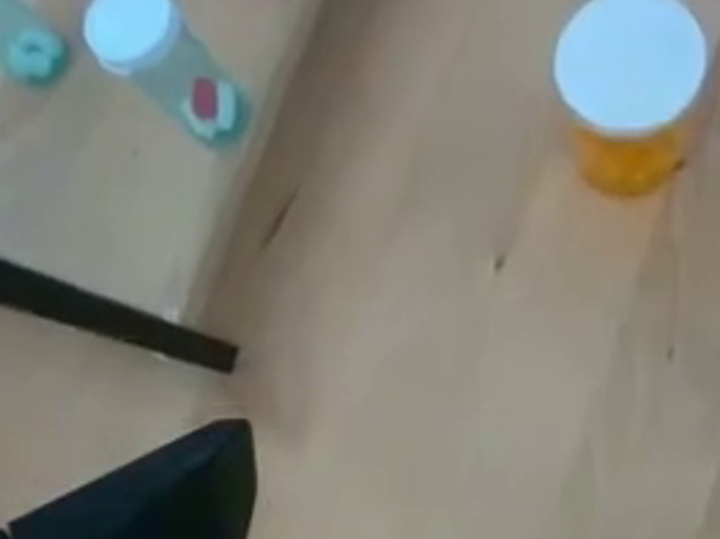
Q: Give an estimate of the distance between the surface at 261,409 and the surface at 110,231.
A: 8.3 centimeters
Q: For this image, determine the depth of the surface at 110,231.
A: 32.0 centimeters
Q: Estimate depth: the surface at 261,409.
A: 33.5 centimeters
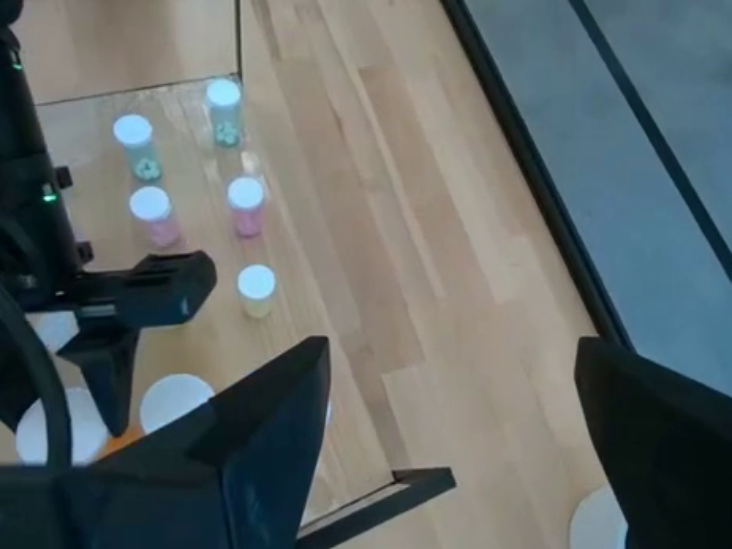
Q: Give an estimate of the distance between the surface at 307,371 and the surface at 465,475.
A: 41.5 centimeters
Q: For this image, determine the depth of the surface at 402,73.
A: 61.2 centimeters
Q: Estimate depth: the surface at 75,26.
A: 55.1 centimeters
